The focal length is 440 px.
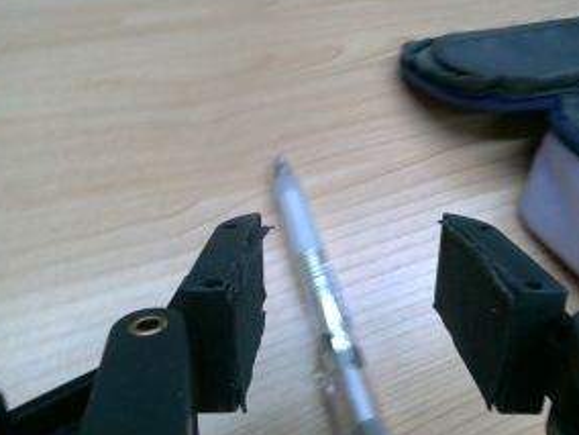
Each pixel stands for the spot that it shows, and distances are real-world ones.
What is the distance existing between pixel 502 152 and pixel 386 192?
0.228 ft

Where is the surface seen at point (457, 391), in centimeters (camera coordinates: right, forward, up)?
(5.4, 13.8, -5.6)

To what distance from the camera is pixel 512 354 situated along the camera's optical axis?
7.1 centimetres

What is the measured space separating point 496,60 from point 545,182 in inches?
3.22

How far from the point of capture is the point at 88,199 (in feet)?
0.590

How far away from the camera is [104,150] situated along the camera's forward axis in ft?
0.649

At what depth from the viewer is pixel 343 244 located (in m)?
0.172

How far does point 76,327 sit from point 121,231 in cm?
4.0

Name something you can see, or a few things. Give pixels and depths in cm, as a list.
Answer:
- silver pen [325,307]: 14.8 cm

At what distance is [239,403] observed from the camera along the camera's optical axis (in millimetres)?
78

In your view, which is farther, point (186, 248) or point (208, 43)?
point (208, 43)

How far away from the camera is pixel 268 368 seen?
0.141 metres

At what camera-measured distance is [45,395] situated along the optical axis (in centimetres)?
6.5

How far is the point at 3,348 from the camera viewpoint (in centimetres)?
14.1

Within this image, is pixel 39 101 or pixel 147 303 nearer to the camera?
pixel 147 303

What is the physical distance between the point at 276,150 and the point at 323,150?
0.022 meters

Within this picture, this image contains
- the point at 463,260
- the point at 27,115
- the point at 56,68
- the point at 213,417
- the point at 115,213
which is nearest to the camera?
the point at 463,260

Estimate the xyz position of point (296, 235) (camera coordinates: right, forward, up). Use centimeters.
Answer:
(0.3, 16.7, -0.7)
